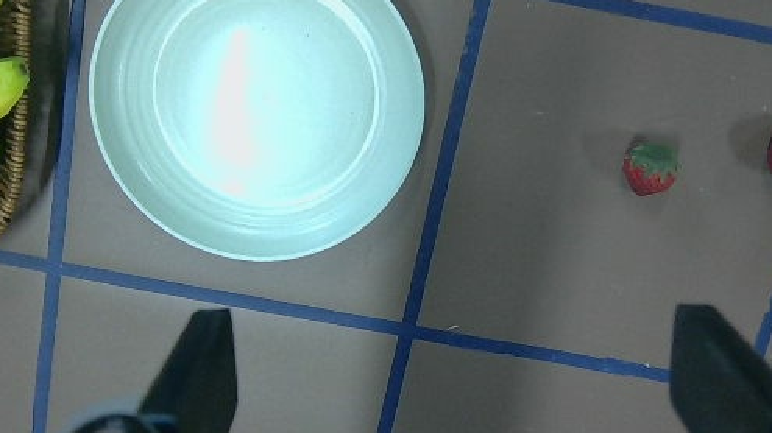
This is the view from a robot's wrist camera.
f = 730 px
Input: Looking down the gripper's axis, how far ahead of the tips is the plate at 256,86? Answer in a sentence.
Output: Along the gripper's pointing direction, the plate at 256,86 lies ahead of the fingertips by 29.2 cm.
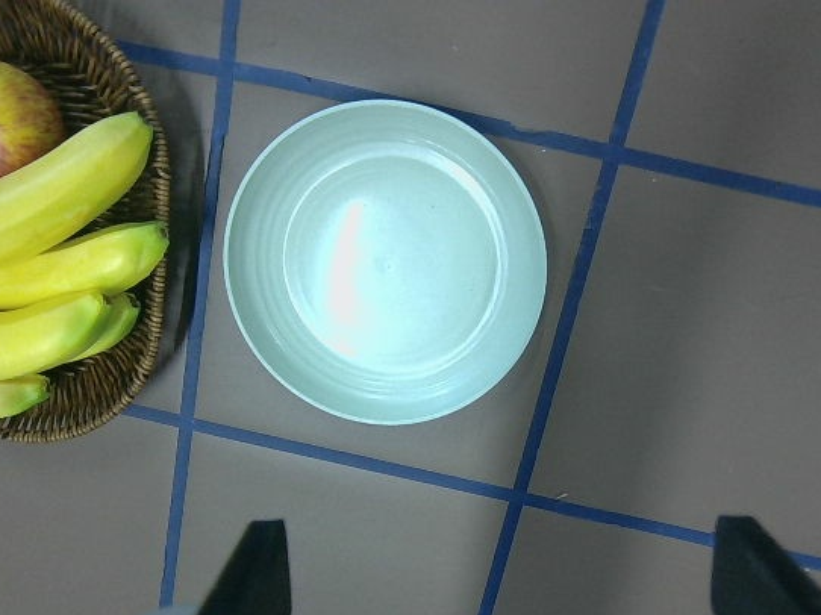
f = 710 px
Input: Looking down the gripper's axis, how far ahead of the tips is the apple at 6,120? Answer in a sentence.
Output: Along the gripper's pointing direction, the apple at 6,120 lies ahead of the fingertips by 24.0 cm.
